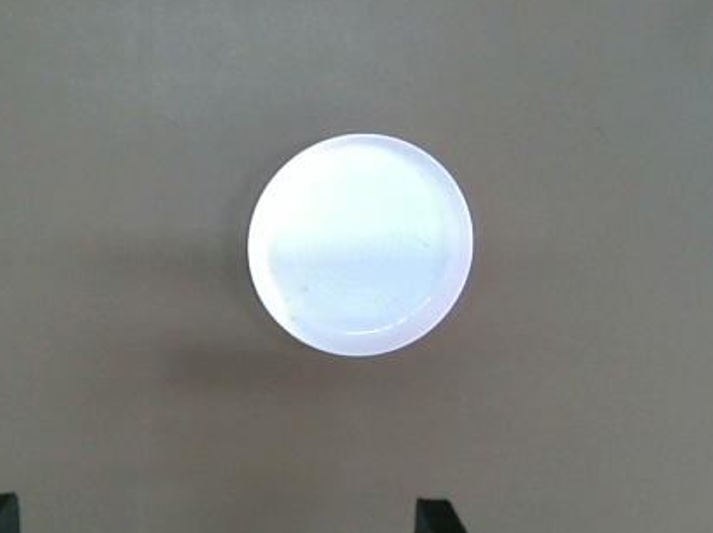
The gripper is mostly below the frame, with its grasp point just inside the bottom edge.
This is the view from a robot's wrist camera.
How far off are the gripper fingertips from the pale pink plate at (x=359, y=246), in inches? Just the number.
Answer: 16.5
